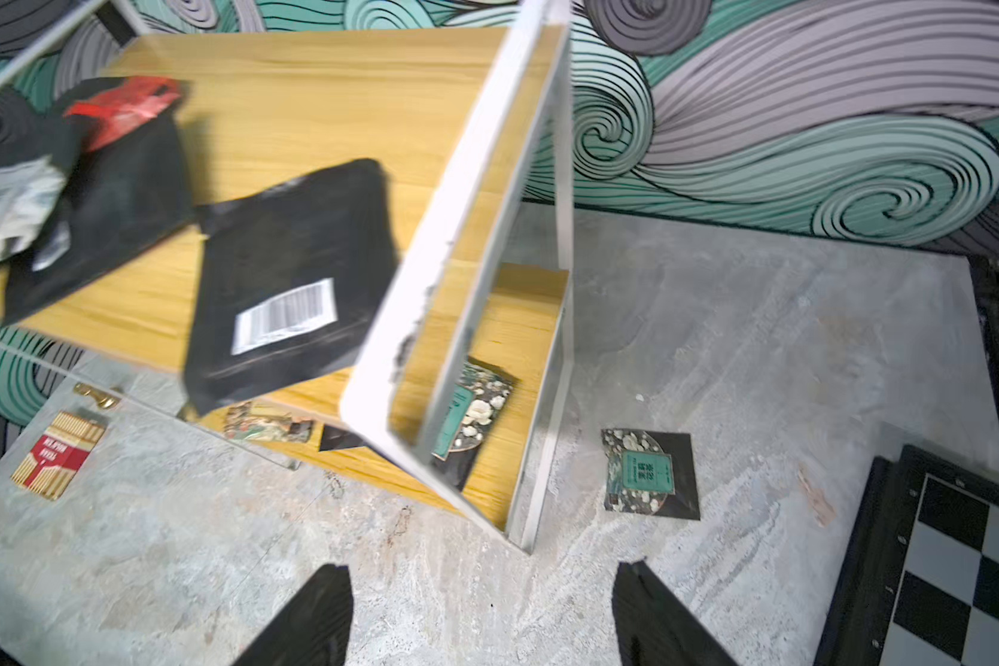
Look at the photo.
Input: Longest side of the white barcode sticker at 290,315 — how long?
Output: 3.6cm.
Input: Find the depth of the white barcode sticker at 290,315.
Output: 13.2cm.
